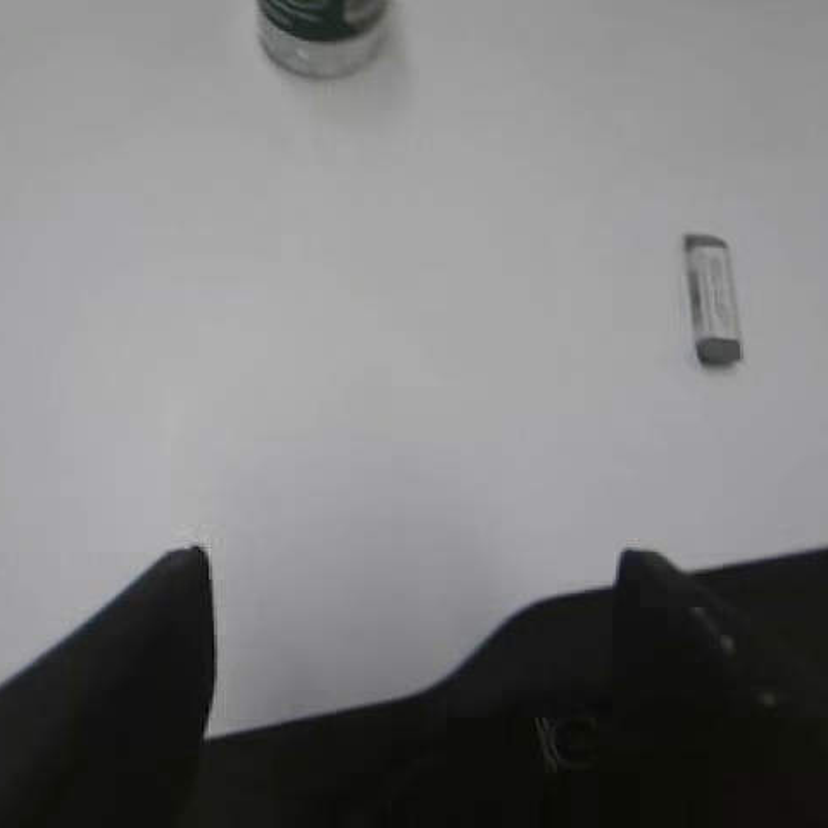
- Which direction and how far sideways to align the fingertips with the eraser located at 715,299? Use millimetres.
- right: 133 millimetres
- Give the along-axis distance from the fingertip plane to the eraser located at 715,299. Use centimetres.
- 25.2 centimetres
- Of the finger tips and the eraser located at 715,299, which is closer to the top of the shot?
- the eraser located at 715,299
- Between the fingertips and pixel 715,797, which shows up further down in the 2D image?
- pixel 715,797
